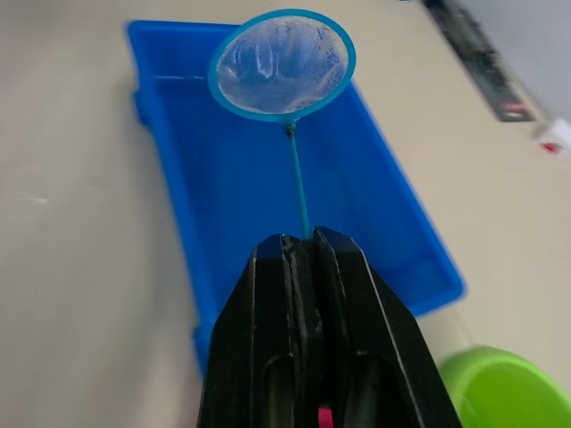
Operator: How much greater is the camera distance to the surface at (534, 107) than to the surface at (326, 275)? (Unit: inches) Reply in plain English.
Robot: That's about 20.5 in.
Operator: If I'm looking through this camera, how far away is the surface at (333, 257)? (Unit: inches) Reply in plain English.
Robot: I'd estimate 2.8 in.
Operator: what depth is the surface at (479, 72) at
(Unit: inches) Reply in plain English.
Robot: Approximately 23.0 in.
